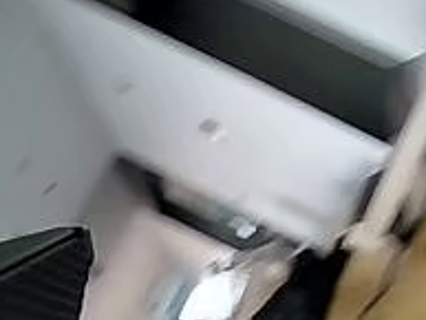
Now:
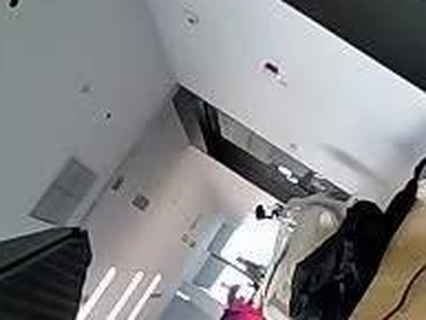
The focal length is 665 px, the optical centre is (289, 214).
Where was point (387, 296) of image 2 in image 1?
out of view
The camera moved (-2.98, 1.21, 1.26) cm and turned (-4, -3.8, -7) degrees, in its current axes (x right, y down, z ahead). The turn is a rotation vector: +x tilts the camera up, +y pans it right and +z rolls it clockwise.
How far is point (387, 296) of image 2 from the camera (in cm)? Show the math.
In image 1: out of view, so can't triangulate
Estimated depth ~ 95.4 cm
